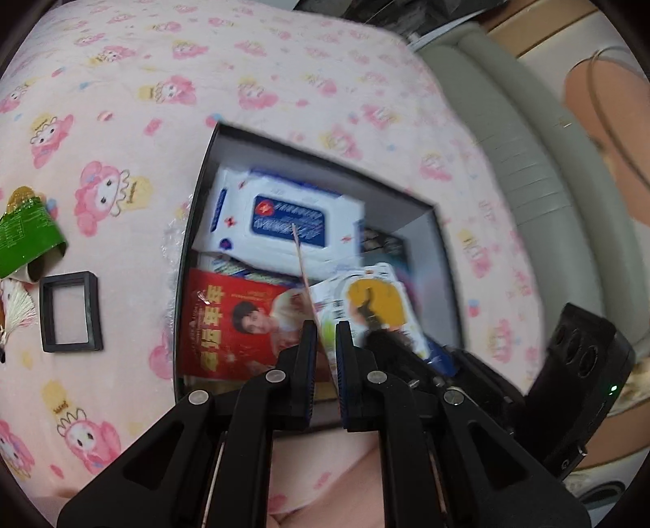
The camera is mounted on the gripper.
Relative to the camera, the spot at pixel (x=259, y=212) sits at a depth of 22.2 cm.
Between the spot at pixel (x=267, y=96) and the spot at pixel (x=476, y=376), the one lying at greater depth is the spot at pixel (x=267, y=96).
Along the camera's viewing axis, the spot at pixel (x=507, y=244) is 51.2 cm out.
The estimated depth of the spot at pixel (x=280, y=84) from the camera is 39.8 cm.
Relative to the camera, the spot at pixel (x=412, y=113) sits at a depth of 55.3 cm.
From where the picture was taken, the spot at pixel (x=474, y=148) is about 65.1 cm away.
